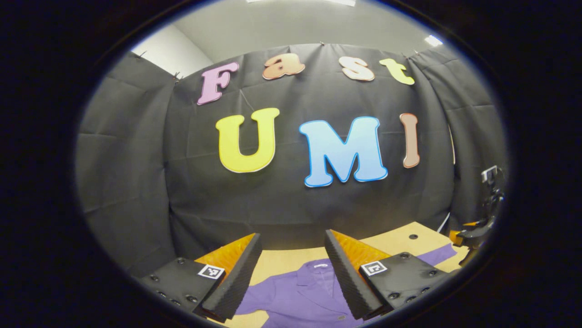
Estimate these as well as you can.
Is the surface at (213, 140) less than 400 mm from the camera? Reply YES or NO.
NO
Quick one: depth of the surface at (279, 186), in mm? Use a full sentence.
The surface at (279, 186) lies at roughly 708 mm from the camera.
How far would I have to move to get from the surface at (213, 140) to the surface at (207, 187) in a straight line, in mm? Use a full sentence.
A string stretched from the surface at (213, 140) to the surface at (207, 187) would measure 319 mm.
